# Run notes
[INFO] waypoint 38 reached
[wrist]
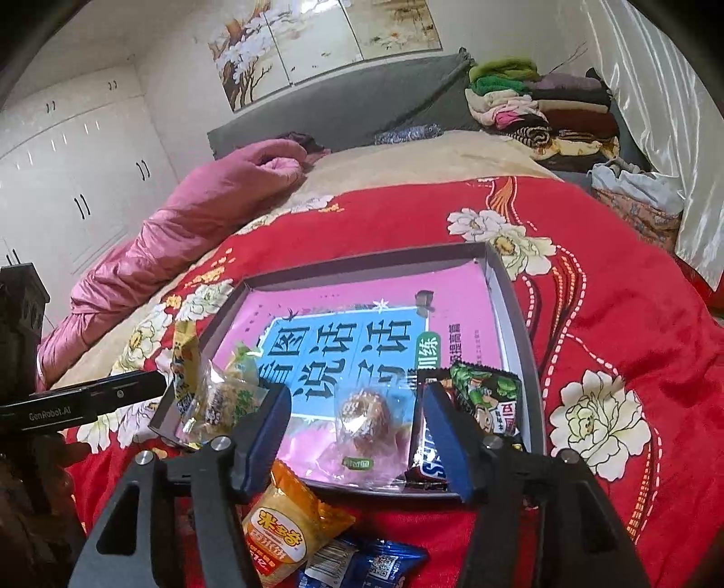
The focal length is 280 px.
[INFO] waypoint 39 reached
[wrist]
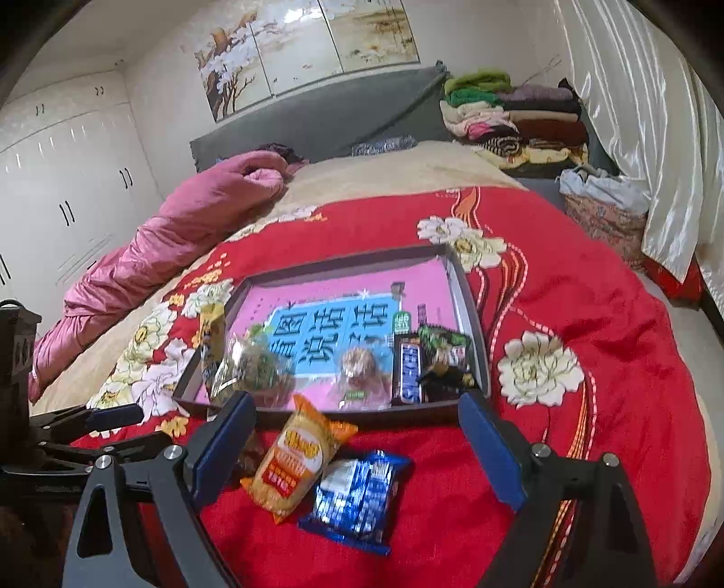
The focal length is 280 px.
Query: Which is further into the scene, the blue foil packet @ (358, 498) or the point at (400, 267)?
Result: The point at (400, 267).
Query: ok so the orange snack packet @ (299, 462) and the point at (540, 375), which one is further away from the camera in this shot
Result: The point at (540, 375).
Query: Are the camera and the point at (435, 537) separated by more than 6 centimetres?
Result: Yes.
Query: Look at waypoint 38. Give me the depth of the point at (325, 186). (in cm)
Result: 81.6 centimetres.
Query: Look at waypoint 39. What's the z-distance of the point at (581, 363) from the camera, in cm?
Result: 18.4 centimetres.
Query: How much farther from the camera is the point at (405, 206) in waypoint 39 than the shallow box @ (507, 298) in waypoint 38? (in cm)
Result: 35.7 centimetres.
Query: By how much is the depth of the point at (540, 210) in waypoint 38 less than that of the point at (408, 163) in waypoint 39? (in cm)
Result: 68.5 centimetres.
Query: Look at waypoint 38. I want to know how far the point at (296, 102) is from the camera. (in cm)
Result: 158.0 centimetres.
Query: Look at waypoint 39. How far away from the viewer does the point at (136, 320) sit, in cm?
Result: 53.8 centimetres.
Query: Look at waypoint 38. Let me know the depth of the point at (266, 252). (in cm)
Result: 45.7 centimetres.
